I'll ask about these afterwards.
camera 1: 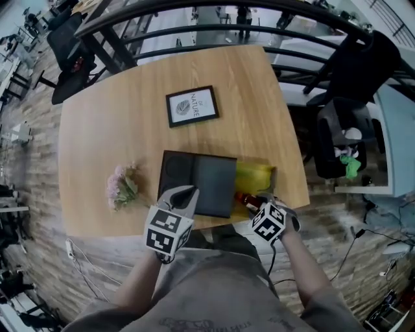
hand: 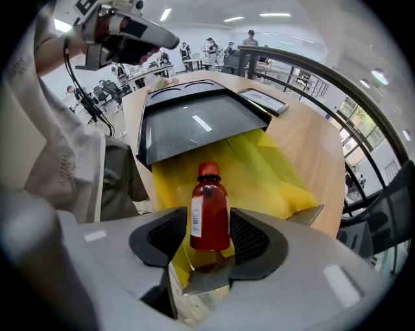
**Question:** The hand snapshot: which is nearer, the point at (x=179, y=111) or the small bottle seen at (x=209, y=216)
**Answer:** The small bottle seen at (x=209, y=216) is closer.

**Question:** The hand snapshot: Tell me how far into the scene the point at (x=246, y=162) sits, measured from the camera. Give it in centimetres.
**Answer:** The camera is 17.8 centimetres from the point at (x=246, y=162).

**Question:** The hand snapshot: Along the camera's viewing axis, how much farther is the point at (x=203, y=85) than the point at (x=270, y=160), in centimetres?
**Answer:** It's 6.8 centimetres deeper.

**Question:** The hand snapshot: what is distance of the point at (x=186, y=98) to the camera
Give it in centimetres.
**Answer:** Roughly 19.7 centimetres from the viewpoint.

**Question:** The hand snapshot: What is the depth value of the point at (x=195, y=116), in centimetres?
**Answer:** It's roughly 16.7 centimetres from the lens.

